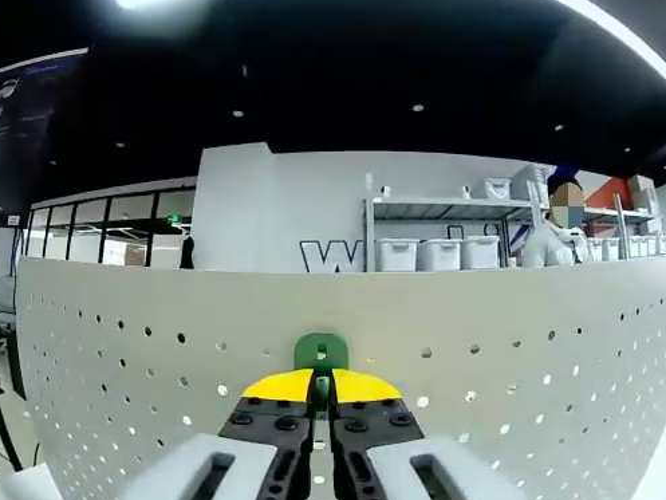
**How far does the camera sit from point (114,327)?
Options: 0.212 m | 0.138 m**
0.138 m

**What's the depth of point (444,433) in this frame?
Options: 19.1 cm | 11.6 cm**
11.6 cm

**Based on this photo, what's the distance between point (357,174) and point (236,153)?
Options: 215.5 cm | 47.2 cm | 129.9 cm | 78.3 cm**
129.9 cm

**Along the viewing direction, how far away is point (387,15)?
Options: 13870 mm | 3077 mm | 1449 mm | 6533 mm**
1449 mm

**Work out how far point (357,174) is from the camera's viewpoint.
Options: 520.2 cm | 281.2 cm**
281.2 cm

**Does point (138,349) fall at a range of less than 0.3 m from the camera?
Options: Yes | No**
Yes

